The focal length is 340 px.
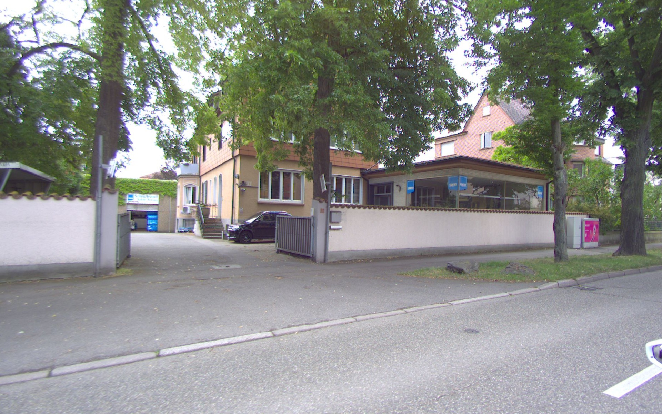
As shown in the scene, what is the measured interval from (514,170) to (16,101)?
22.0 metres

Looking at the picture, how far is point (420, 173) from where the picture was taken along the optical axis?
19.1 m

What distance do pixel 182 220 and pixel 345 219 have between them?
23491 millimetres

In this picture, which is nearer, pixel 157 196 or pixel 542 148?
pixel 542 148

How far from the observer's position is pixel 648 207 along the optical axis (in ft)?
82.0

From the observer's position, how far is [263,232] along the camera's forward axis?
56.1ft

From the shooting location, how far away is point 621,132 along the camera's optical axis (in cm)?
1362

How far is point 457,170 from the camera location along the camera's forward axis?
17276mm

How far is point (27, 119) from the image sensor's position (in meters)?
9.22

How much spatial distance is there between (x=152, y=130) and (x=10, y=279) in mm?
7447

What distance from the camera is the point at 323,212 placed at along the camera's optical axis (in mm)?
10608

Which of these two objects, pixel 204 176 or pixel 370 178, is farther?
pixel 204 176

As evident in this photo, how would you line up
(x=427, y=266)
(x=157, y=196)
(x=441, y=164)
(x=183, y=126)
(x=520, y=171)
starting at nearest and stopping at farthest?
(x=427, y=266), (x=183, y=126), (x=441, y=164), (x=520, y=171), (x=157, y=196)

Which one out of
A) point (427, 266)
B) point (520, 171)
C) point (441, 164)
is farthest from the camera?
point (520, 171)

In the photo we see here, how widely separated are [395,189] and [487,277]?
1239 centimetres

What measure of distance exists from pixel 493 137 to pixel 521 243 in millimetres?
12352

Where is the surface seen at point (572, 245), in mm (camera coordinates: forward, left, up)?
(17448, -12289, -1762)

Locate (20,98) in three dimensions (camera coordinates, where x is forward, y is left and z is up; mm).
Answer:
(9929, 9167, 3118)

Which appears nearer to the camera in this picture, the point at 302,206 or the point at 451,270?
the point at 451,270

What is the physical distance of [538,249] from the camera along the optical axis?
15.3 m

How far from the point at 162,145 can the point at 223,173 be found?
8.17 metres

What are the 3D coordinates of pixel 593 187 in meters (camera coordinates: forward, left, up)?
(21.50, -16.45, 1.37)

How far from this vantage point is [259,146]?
47.8 feet
